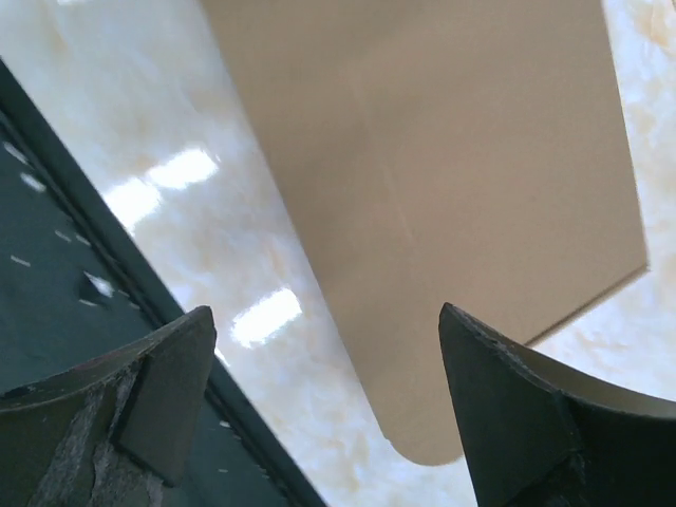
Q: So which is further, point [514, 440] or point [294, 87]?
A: Point [294, 87].
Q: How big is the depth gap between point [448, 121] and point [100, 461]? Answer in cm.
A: 16.1 centimeters.
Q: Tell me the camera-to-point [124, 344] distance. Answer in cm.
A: 25.0 centimeters.
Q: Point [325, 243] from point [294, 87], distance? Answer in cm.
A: 8.3 centimeters.
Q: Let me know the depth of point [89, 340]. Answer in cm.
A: 24.2 centimeters.
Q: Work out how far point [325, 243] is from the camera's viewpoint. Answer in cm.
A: 23.1 centimeters.
